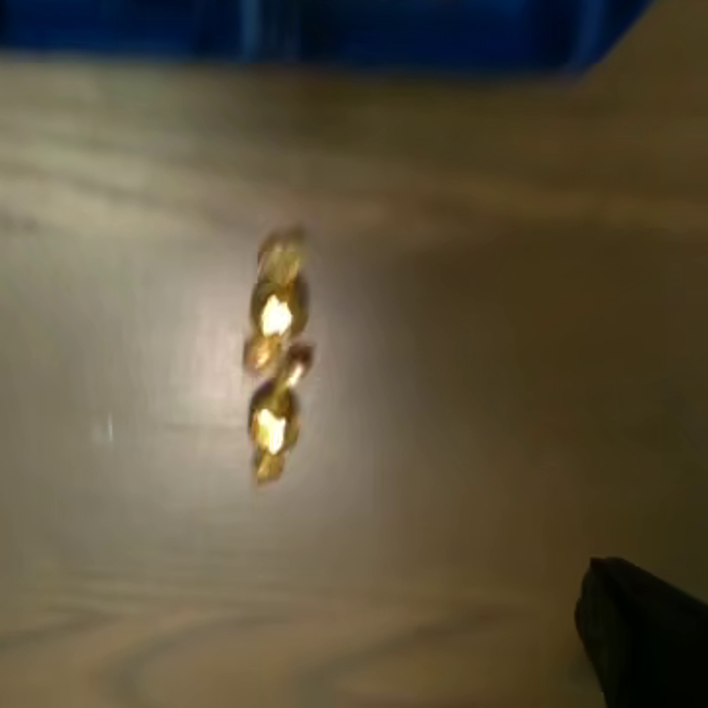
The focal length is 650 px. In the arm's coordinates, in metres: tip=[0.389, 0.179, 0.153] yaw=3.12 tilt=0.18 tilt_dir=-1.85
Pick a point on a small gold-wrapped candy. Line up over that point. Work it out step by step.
Small gold-wrapped candy: at (278, 303)
Spot straight below the gripper: (272, 309)
Offset right in the image ≈ 0.002 m
Offset up in the image ≈ 0.002 m
Image right, in the arm's axes = (cos(yaw), sin(yaw)) = (cos(3.12), sin(3.12)) = (-1.000, 0.022)
Image up, in the arm's axes = (-sin(yaw), cos(yaw)) = (-0.022, -1.000)
Move = offset right * image right + offset up * image up = 0.002 * (-1.000, 0.022) + 0.002 * (-0.022, -1.000) = (-0.002, -0.002) m
New position = tip + move = (0.389, 0.179) + (-0.002, -0.002) = (0.387, 0.177) m
Distance to move = sqrt((-0.002)^2 + (-0.002)^2) = 0.003 m
Lined up to begin with (within 0.02 m)? 0.003 < 0.02, so yes
